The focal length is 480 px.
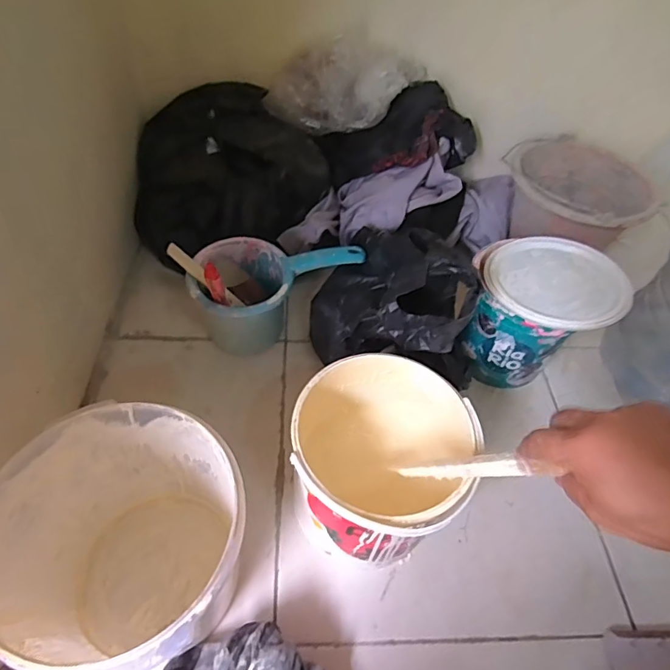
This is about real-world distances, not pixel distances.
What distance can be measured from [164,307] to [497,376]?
514 millimetres

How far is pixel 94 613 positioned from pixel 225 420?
0.24 m

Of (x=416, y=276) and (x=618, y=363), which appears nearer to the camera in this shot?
(x=416, y=276)

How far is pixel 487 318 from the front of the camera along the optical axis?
62.7 cm

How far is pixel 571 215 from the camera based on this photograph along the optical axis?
28.98 inches

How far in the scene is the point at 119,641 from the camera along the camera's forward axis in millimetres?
483

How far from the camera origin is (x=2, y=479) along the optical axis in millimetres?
405

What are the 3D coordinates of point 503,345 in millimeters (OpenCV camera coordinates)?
(222, 14, 638)

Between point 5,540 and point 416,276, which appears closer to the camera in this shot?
point 5,540

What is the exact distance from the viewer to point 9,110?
479mm

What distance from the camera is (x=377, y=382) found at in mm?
547

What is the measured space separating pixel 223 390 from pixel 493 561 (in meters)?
0.40

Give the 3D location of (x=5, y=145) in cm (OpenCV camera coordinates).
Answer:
(-32.2, -18.5, 47.3)

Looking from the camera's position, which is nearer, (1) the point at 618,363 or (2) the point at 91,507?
(2) the point at 91,507

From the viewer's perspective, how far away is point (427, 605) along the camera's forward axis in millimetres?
530

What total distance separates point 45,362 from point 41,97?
296 mm

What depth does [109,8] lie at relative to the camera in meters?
0.67

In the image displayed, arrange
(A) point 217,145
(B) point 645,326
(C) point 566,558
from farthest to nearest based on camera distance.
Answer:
(A) point 217,145, (B) point 645,326, (C) point 566,558

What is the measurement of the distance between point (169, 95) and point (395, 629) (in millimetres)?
843

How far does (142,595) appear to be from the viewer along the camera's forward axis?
1.681ft

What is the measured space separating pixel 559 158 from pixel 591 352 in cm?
34.4

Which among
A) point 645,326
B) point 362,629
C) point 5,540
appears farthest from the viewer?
point 645,326

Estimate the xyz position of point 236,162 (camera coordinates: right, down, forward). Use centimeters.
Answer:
(-14.5, -25.5, 71.4)
